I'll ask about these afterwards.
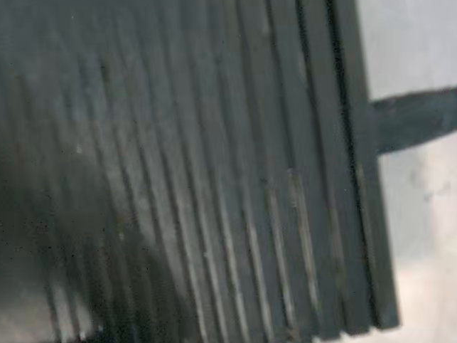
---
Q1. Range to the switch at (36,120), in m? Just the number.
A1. 0.07

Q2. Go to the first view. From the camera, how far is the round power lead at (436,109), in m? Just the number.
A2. 0.09

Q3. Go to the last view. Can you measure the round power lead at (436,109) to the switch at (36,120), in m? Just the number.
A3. 0.06

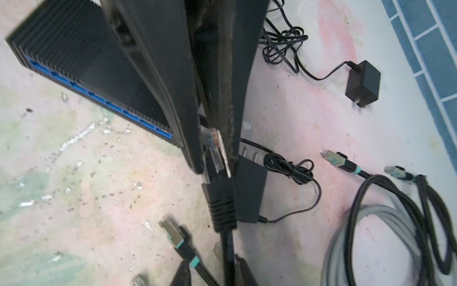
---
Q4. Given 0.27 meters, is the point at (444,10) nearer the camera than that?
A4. No.

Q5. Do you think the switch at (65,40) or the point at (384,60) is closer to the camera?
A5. switch at (65,40)

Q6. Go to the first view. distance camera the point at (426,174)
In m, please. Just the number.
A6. 0.10

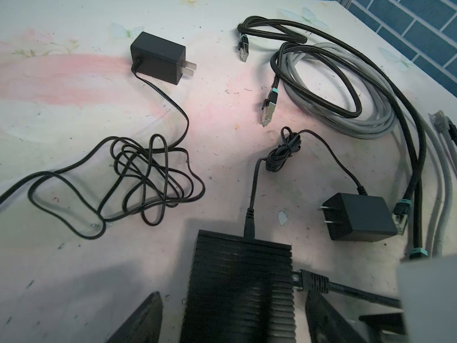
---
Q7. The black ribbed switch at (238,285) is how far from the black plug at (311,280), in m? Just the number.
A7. 0.06

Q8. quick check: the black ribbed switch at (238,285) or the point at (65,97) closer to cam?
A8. black ribbed switch at (238,285)

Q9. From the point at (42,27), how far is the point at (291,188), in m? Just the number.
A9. 0.33

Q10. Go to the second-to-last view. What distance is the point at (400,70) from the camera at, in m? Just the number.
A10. 0.42

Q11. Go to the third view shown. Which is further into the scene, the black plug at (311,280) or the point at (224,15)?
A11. point at (224,15)

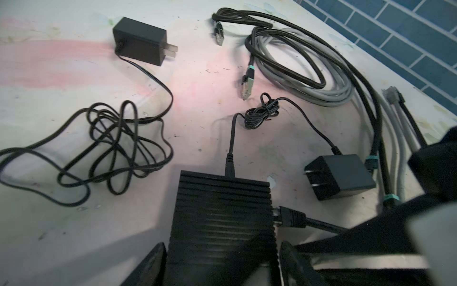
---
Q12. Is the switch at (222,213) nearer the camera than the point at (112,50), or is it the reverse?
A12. switch at (222,213)

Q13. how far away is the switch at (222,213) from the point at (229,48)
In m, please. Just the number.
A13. 0.26

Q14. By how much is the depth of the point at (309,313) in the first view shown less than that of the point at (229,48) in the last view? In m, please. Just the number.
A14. 0.19

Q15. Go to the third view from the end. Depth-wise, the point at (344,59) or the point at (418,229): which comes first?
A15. point at (418,229)

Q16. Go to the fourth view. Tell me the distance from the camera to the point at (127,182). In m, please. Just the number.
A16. 0.12

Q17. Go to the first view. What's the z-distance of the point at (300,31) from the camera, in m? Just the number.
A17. 0.07

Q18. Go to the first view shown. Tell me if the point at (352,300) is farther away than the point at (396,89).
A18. No.

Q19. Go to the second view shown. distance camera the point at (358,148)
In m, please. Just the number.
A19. 0.31

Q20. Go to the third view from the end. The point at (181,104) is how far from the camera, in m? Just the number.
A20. 0.07

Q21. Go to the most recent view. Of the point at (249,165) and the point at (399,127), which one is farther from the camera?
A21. point at (399,127)

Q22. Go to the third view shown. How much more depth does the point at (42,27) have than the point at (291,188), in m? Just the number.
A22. 0.04

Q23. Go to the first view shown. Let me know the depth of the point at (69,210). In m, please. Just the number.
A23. 0.07

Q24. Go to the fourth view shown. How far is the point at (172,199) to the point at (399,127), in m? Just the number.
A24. 0.38

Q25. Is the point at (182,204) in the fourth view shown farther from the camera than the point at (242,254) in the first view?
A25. Yes.

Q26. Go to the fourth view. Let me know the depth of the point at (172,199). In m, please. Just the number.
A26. 0.12

